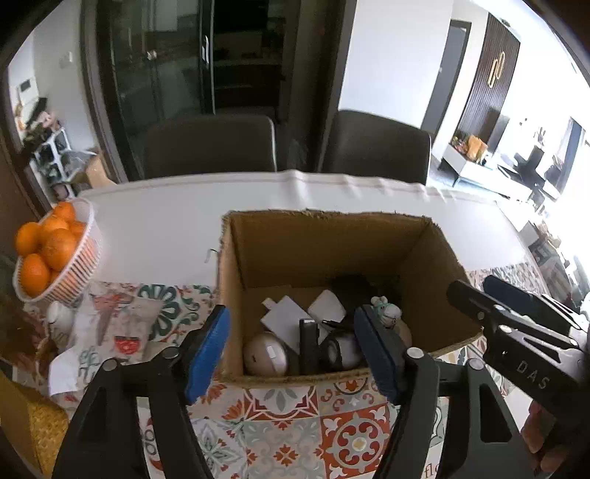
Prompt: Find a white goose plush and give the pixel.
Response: No white goose plush in view, so I can't say.

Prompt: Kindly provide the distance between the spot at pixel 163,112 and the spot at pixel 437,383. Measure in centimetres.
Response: roughly 161.4 centimetres

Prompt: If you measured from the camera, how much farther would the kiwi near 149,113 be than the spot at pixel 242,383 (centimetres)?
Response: I can't answer that: there isn't a kiwi in the photo.

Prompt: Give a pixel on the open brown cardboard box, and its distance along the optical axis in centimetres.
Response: 325,247, 25.2 centimetres

